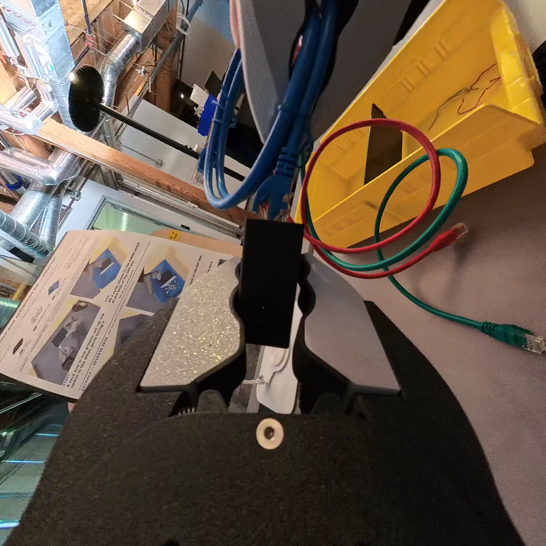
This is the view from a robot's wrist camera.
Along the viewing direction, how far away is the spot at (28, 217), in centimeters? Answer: Approximately 259.3 centimeters.
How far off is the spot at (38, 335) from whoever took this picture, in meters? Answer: Roughly 0.387 meters from the viewpoint.
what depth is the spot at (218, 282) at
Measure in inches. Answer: 4.0 inches from the camera.
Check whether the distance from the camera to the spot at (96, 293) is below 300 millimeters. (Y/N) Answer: N
